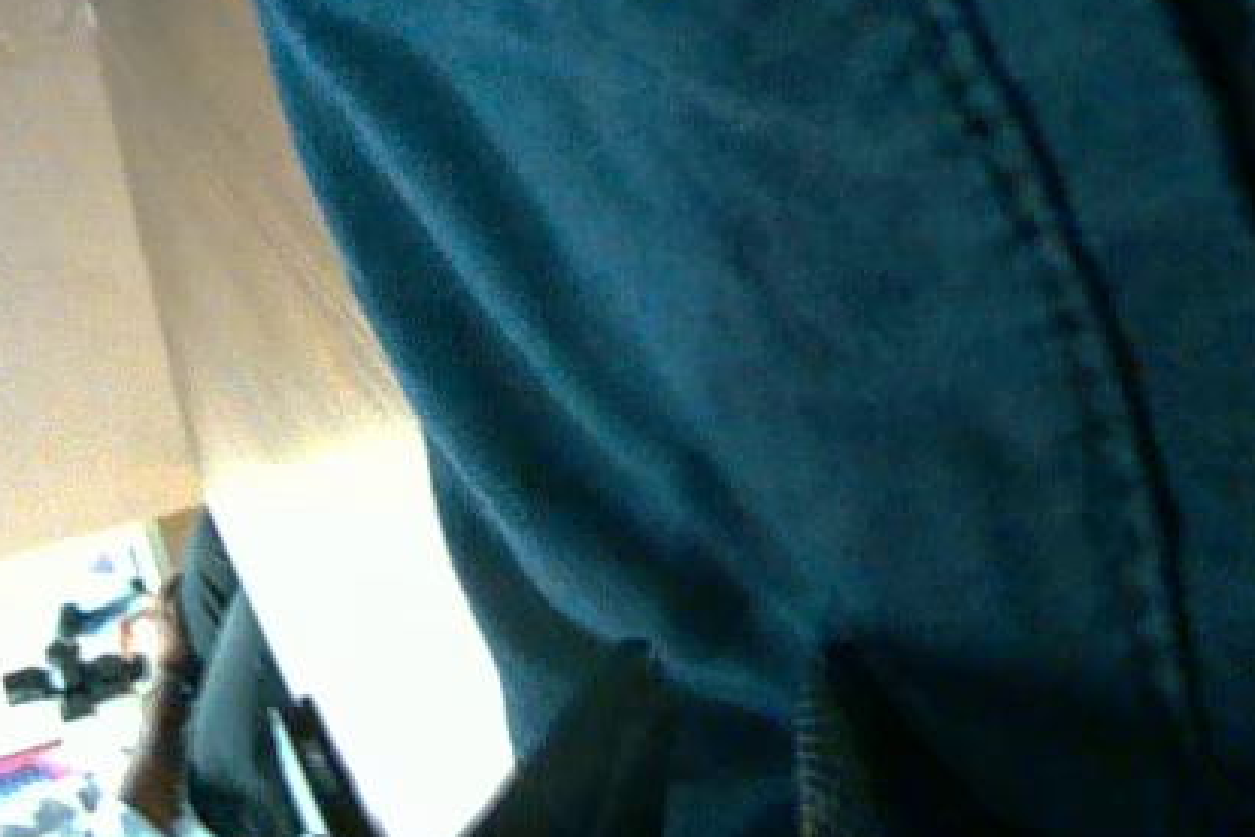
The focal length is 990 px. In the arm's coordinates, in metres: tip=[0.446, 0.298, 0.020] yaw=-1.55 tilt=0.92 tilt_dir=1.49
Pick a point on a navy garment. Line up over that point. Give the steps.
Navy garment: pixel (1017, 177)
Where the gripper would land: (786, 659)
Error right in the image ~ 0.019 m
Error up in the image ~ 0.052 m
Image right, in the arm's axes = (cos(yaw), sin(yaw)) = (cos(-1.55), sin(-1.55)) = (0.021, -1.000)
Image up, in the arm's axes = (-sin(yaw), cos(yaw)) = (1.000, 0.021)
Move = error right * image right + error up * image up = 0.019 * (0.021, -1.000) + 0.052 * (1.000, 0.021) = (0.052, -0.018) m
Goal = tip + move = (0.446, 0.298) + (0.052, -0.018) = (0.498, 0.280) m
Distance to move = sqrt(0.052**2 + (-0.018)**2) = 0.055 m
Lined up to begin with (within 0.02 m)? 0.055 >= 0.02, so no
